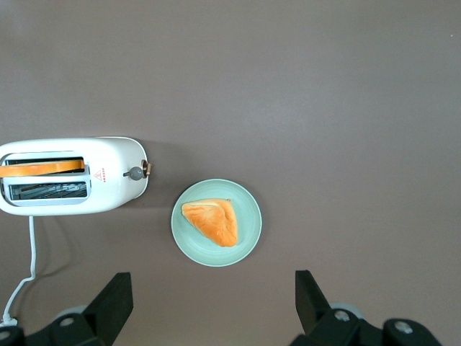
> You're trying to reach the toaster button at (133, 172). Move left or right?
Left.
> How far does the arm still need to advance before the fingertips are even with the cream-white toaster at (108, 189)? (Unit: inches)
12.1 inches.
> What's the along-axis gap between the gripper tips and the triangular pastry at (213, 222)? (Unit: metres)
0.423 metres.
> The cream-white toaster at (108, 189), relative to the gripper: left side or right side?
Left.
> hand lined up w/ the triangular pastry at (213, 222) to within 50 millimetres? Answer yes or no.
No.
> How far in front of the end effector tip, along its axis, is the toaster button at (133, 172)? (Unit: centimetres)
34.1 centimetres.
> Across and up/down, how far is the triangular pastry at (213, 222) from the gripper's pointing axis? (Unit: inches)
1.4 inches to the left; 4.1 inches down.
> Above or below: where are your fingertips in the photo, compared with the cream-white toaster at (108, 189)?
Below.
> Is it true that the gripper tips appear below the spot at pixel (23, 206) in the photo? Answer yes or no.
Yes.
